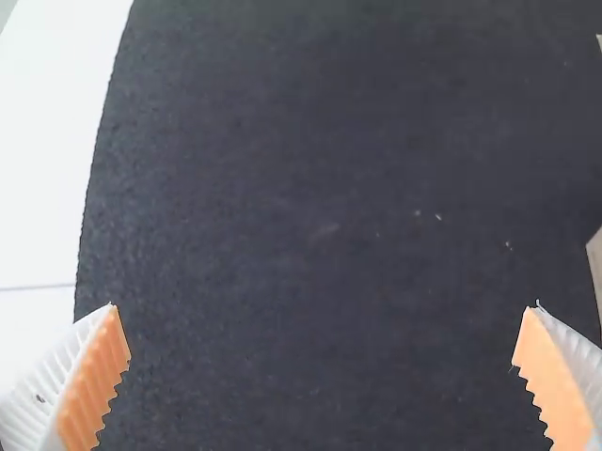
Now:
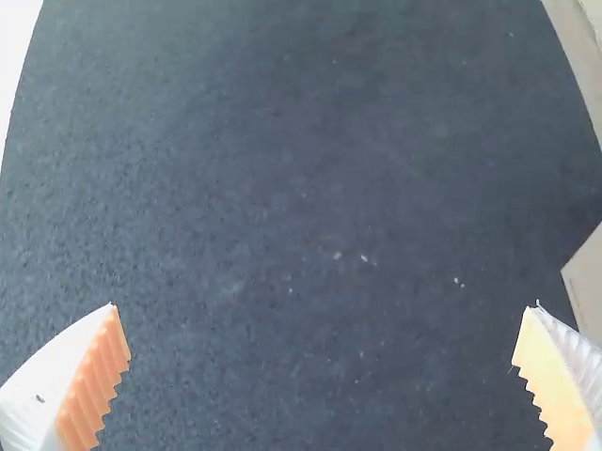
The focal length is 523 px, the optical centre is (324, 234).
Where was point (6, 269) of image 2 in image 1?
[104, 195]
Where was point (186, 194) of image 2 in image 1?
[292, 150]
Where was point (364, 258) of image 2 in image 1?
[438, 217]
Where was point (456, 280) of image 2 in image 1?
[507, 244]
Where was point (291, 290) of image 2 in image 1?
[377, 236]
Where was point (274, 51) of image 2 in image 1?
[370, 46]
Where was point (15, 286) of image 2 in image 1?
[114, 211]
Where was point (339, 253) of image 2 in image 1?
[418, 211]
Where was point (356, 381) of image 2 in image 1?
[423, 314]
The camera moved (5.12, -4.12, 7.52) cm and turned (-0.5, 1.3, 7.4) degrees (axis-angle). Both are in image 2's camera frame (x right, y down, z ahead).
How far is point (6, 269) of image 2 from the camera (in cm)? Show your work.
In image 1: (104, 195)
Lens distortion: too large to triangulate
Depth ≈ 35.1 cm
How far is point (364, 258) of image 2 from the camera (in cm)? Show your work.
In image 1: (438, 217)
Lens distortion: small
Without the rotation = (438, 217) rotated by (0.5, -1.3, -7.4) degrees = (422, 199)
Disparity in y = 199 - 258 = -59 px
Pixels from centre = 199 - 234 = -35 px
Depth = (focal length × move down - pixels from centre × move ahead) / disparity = (523 × (-4.12) - (-35) × 7.52) / (-59) = (-2154.76 - (-263.2)) / (-59) = -1891.56 / (-59) = 32.1 cm
